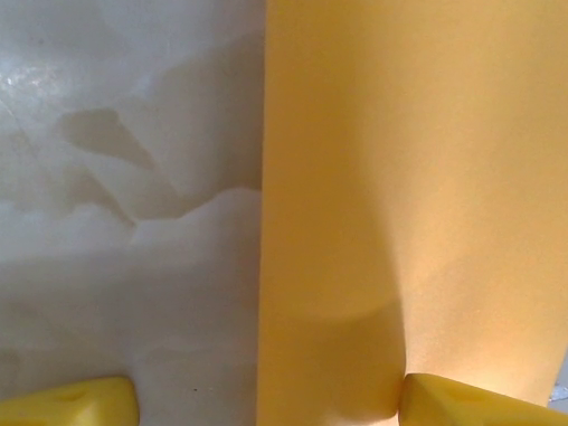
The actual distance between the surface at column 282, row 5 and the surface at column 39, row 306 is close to 2.6 in.
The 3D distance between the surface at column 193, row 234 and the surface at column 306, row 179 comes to 0.9 in.
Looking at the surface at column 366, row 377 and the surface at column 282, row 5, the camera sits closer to the surface at column 282, row 5.
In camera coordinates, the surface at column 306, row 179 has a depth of 3.1 in.
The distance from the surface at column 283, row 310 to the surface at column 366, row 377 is 1.0 in.
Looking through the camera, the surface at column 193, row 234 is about 3.2 in away.
